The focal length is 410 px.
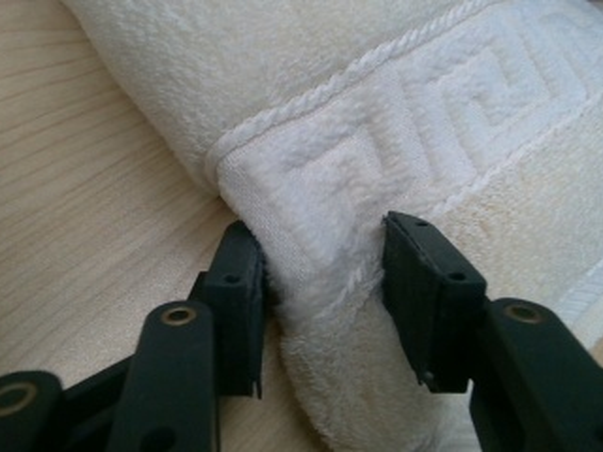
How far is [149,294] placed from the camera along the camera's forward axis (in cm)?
10.3

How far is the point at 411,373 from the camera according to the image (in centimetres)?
9.0

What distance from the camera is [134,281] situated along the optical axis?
103 millimetres

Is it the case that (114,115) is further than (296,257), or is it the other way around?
(114,115)

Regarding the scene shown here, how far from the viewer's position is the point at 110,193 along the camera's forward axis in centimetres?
11.1

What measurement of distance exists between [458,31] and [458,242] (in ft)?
0.239

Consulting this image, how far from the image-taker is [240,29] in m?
0.100

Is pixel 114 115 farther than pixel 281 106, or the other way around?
pixel 114 115

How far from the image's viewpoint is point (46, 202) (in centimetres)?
10.5

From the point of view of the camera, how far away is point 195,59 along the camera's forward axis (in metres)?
0.095

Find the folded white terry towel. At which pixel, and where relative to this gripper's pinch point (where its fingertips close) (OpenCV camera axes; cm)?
(375, 179), offset (1.4, -1.9, -1.1)

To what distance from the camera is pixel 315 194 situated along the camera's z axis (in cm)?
9.5

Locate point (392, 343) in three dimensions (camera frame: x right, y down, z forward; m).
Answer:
(0.020, 0.026, 0.091)

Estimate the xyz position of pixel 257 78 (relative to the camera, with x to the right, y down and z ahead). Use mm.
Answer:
(-11, -36, 98)

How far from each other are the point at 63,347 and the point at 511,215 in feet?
0.386

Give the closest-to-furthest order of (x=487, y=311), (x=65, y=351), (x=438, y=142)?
(x=487, y=311), (x=65, y=351), (x=438, y=142)

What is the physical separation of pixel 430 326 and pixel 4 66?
0.449ft
